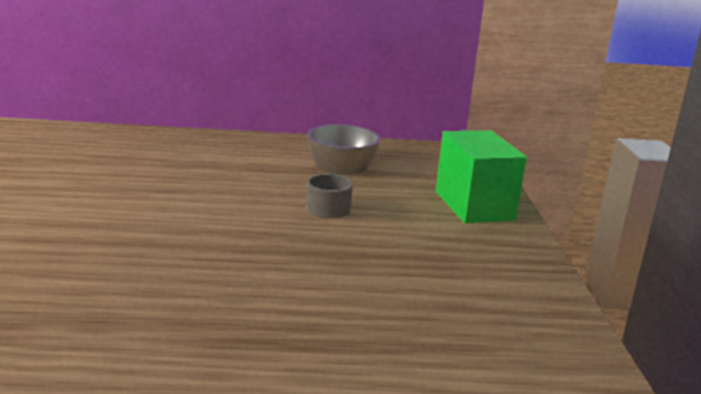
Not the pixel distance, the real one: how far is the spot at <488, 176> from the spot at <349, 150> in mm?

182 mm

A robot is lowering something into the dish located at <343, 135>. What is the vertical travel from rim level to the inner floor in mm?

37 mm

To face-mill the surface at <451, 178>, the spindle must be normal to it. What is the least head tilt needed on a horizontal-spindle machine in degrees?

0°

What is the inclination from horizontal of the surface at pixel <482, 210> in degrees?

90°

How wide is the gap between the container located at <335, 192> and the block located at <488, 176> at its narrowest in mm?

116 mm

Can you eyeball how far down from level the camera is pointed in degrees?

23°

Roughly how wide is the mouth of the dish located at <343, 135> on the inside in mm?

84 mm

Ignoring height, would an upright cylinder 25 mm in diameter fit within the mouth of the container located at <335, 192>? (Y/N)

Y

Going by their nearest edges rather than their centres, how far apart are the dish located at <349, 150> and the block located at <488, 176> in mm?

87 mm

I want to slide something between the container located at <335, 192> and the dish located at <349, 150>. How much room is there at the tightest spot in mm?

69 mm

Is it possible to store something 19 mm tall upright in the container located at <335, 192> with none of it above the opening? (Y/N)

Y

